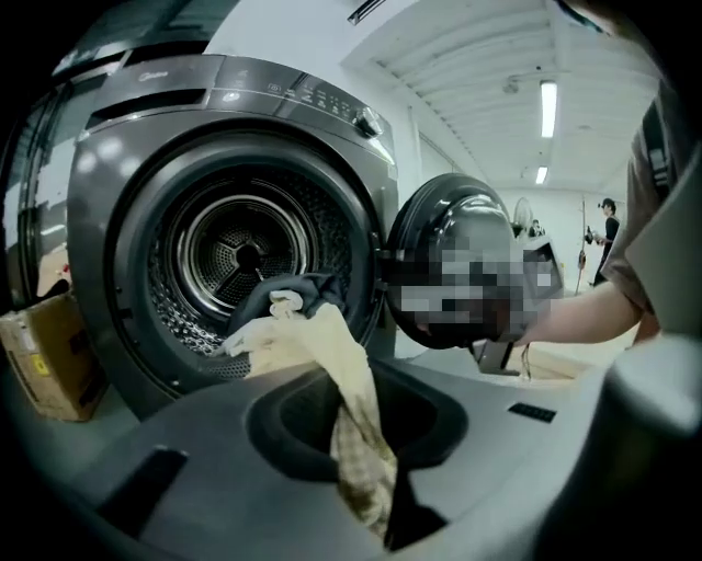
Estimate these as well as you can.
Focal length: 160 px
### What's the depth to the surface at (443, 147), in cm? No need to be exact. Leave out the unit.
237

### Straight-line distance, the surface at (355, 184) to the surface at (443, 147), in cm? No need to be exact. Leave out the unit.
355

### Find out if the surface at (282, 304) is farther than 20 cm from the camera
yes

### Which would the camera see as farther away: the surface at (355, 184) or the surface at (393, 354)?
surface at (393, 354)

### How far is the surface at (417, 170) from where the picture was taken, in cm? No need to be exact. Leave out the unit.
178

